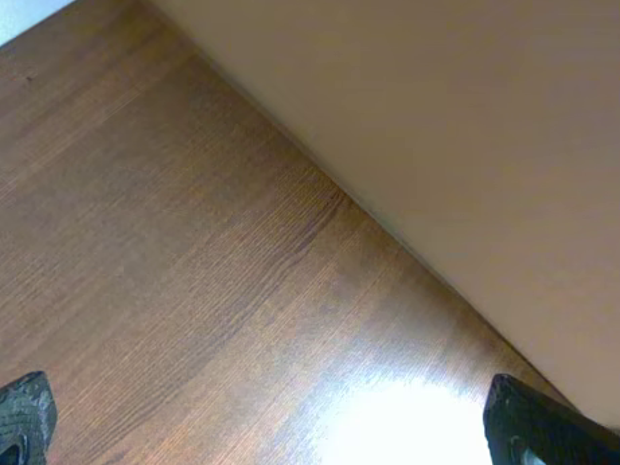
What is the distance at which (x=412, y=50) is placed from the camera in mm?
353

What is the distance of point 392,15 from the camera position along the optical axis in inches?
13.48

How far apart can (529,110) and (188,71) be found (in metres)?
0.386

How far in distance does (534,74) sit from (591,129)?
53 mm

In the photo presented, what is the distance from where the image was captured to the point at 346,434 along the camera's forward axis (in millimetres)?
465

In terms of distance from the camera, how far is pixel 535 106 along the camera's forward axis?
322 mm

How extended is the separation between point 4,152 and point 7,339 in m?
0.201

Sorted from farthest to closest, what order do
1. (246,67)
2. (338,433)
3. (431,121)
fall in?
(246,67) → (338,433) → (431,121)

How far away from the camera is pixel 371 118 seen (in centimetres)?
43.4

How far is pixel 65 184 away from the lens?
0.452m

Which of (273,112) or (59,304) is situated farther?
(273,112)

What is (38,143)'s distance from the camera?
45.6cm

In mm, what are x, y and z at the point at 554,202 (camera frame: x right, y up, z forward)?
(195, 24, 367)

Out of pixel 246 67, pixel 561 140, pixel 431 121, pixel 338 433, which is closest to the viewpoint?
pixel 561 140

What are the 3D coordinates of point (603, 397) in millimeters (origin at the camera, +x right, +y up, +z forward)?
(320, -181, 504)

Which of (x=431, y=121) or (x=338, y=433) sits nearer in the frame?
(x=431, y=121)

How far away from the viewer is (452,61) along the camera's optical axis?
33.7cm

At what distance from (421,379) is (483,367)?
0.272ft

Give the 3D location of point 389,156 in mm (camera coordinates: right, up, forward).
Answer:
(79, 77, 453)

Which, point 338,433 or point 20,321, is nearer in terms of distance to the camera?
point 20,321

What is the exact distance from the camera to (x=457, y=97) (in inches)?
14.03

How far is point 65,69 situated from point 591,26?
50.7 centimetres

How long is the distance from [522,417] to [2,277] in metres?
0.476
